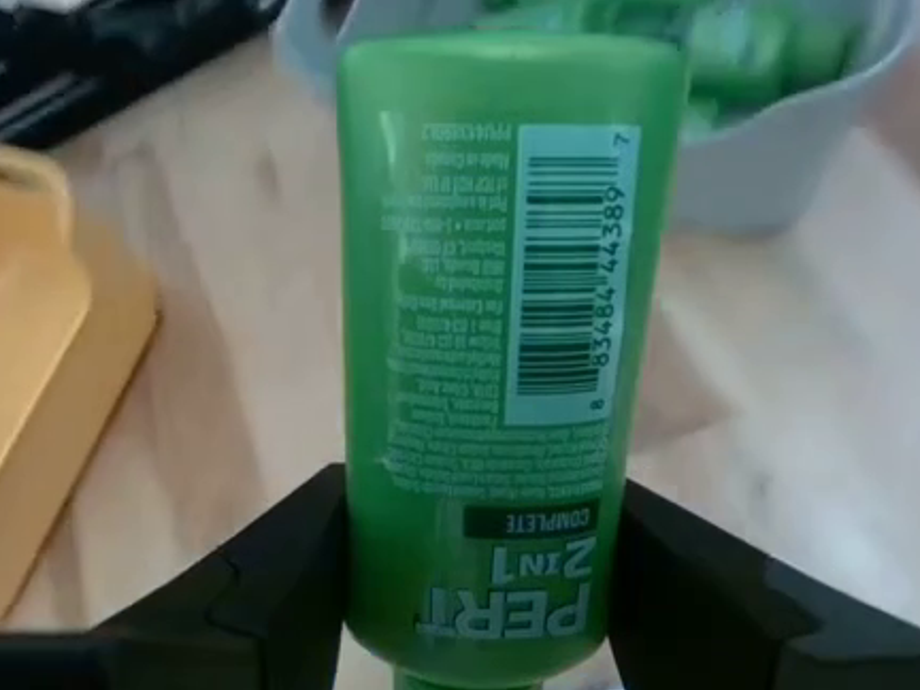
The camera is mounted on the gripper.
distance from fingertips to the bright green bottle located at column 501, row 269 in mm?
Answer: ~47mm.
